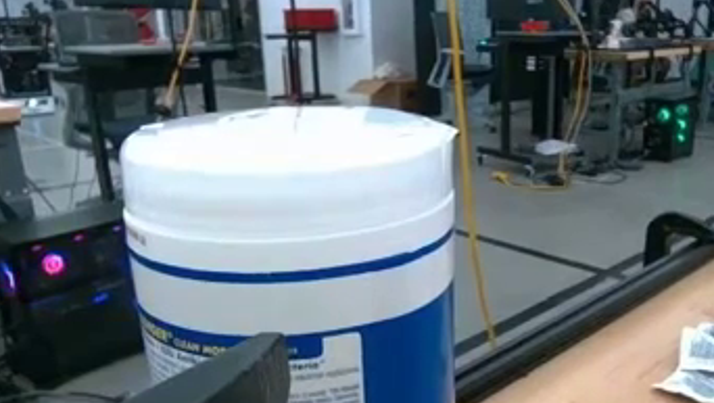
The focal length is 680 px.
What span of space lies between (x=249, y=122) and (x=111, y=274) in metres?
2.162

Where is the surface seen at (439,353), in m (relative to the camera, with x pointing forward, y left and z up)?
(0.212, -0.027, -0.049)

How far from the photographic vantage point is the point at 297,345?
0.623 ft

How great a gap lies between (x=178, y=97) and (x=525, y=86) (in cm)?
282.4

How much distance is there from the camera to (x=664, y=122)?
467.5 centimetres

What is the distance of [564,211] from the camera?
359.1 centimetres

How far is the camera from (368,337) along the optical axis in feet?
0.632

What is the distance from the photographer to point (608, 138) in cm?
456.9

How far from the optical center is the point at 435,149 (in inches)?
7.94

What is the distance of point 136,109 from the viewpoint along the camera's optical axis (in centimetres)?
275.7

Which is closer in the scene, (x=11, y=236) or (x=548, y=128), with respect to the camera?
(x=11, y=236)

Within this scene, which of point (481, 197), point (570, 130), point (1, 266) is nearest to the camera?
point (1, 266)

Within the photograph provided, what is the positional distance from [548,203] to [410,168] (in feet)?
12.335

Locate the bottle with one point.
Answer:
(295, 345)

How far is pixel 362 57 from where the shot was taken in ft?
20.119

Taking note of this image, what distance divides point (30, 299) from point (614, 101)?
149.03 inches

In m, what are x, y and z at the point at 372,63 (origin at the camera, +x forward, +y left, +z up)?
(6.087, -0.161, 1.209)
